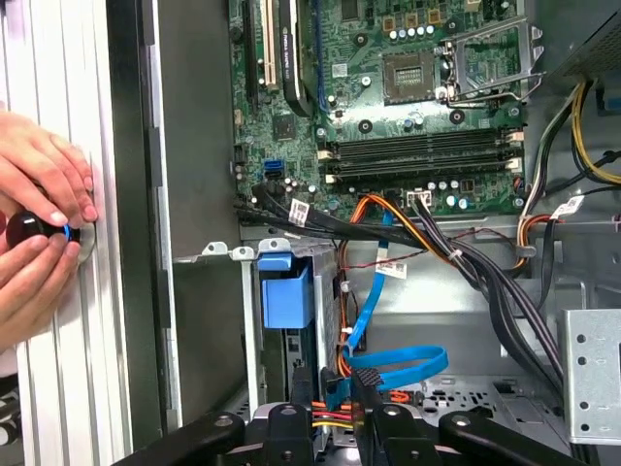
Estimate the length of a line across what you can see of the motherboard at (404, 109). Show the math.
Physical size ≈ 24.5 cm
Edge pixels: (234, 109), (523, 109)
Size in the image = 523 - 234 = 289 px
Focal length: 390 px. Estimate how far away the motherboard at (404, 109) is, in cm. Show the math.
Depth = focal length × physical size / size in the image = 390 × 24.5 / 289 = 33.1 cm
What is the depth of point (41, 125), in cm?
42.3
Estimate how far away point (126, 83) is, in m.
0.20
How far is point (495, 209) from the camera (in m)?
0.31
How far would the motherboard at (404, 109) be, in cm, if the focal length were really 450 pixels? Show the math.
Depth = focal length × physical size / size in the image = 450 × 24.5 / 289 = 38.1 cm
